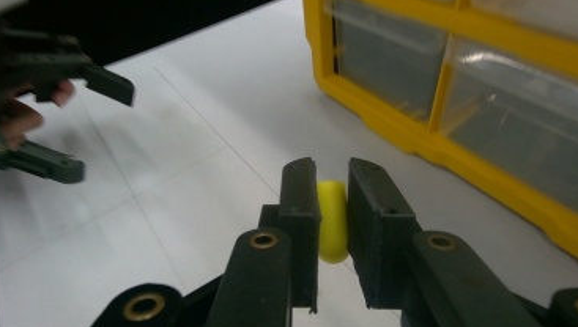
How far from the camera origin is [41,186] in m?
0.309

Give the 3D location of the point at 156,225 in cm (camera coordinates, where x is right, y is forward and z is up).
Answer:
(-10.2, 26.6, -4.8)

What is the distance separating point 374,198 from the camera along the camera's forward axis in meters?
0.079

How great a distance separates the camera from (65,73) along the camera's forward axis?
0.293 m

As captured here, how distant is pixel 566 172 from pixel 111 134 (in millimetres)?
377

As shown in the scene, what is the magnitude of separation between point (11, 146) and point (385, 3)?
10.63 inches

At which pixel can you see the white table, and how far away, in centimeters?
(203, 117), 35.5 centimeters

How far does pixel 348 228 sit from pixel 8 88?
0.955 feet

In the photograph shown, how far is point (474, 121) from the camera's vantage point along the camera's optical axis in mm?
230

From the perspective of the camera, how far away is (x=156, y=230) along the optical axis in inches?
10.35

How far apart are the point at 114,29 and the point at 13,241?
81.7 cm

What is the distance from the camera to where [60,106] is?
30.7 cm

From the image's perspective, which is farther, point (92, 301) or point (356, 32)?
point (356, 32)

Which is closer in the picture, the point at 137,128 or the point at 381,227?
the point at 381,227

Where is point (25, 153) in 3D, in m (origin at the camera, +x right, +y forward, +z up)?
(-0.171, 0.228, 0.007)

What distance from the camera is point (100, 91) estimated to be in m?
0.306

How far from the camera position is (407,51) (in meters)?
0.250

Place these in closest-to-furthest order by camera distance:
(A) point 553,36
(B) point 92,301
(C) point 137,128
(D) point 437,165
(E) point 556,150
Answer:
1. (A) point 553,36
2. (E) point 556,150
3. (B) point 92,301
4. (D) point 437,165
5. (C) point 137,128
